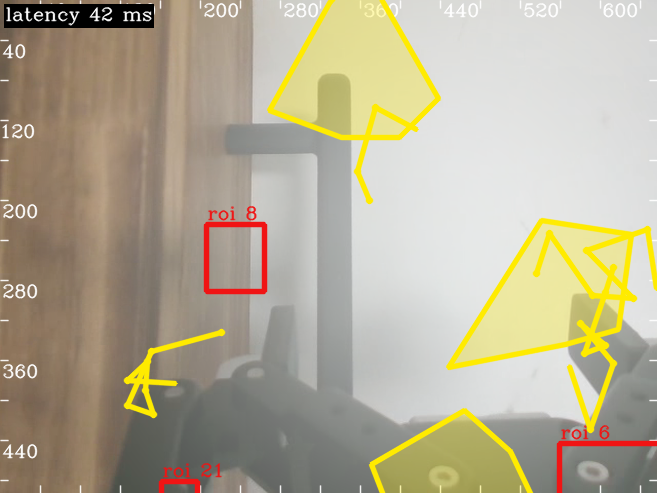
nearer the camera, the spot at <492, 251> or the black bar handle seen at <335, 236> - The black bar handle seen at <335, 236>
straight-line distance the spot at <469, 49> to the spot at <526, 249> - 0.108 meters
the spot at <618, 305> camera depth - 0.296 meters
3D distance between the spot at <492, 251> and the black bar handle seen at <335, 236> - 0.090 meters
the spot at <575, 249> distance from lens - 0.304 meters
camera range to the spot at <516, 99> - 0.320 meters
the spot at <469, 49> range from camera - 0.325 meters
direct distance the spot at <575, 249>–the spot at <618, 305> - 0.033 meters
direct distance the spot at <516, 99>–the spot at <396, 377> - 0.154 meters
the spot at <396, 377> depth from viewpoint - 0.299 meters
